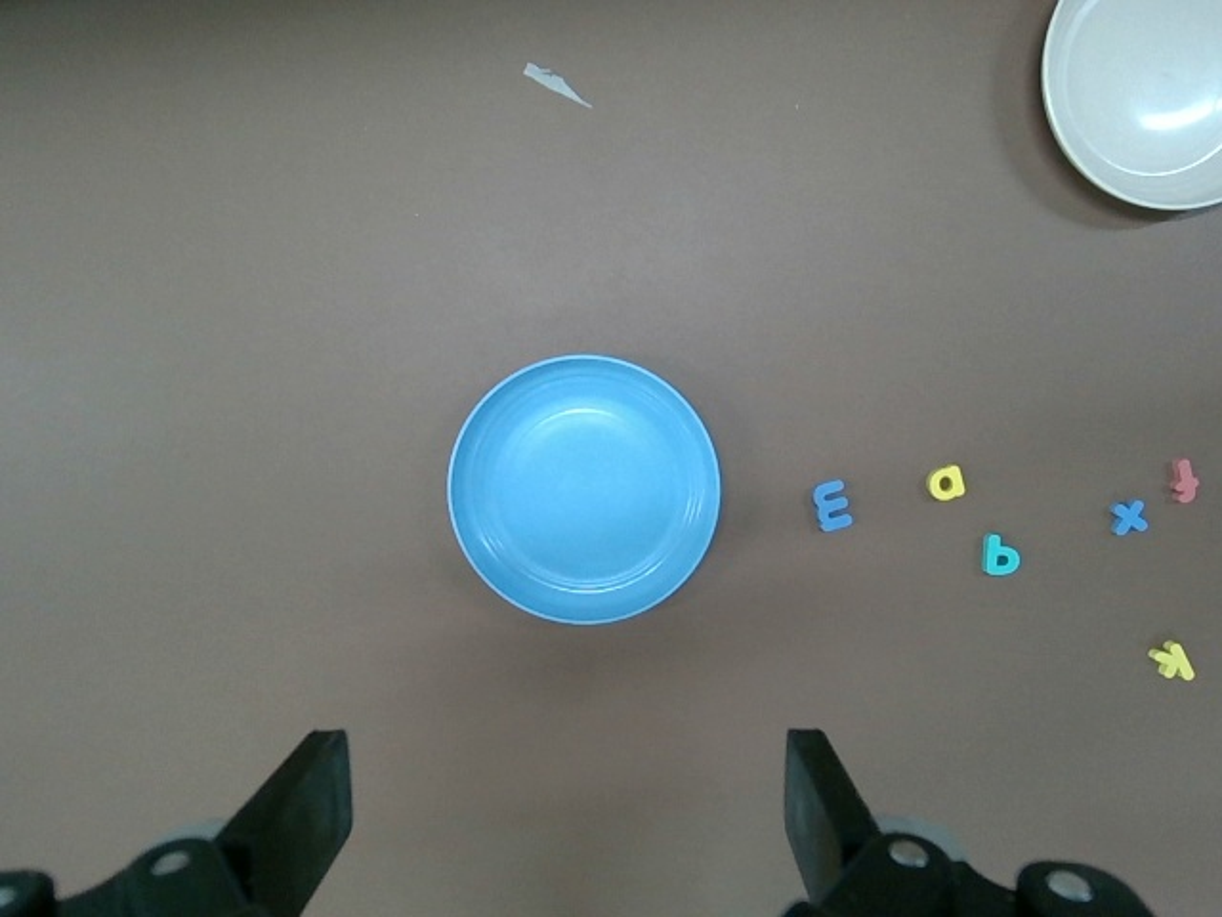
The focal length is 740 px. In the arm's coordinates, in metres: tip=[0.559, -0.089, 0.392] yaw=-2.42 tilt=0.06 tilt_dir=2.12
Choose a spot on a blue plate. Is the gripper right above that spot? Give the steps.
Blue plate: pixel (583, 463)
Spot straight below the gripper: (609, 472)
Offset right in the picture ≈ -0.020 m
Offset up in the picture ≈ 0.008 m
Picture right, in the arm's axes = (cos(yaw), sin(yaw)) = (cos(-2.42), sin(-2.42)) = (-0.751, -0.661)
Picture up, in the arm's axes = (-sin(yaw), cos(yaw)) = (0.661, -0.751)
Move = offset right × picture right + offset up × picture up = -0.020 × (-0.751, -0.661) + 0.008 × (0.661, -0.751) = (0.020, 0.007) m
New position = tip + move = (0.559, -0.089) + (0.020, 0.007) = (0.579, -0.082) m
Length of the move = √(0.020² + 0.007²) = 0.021 m
Lined up (within 0.02 m)? 0.021 ≥ 0.02, so no
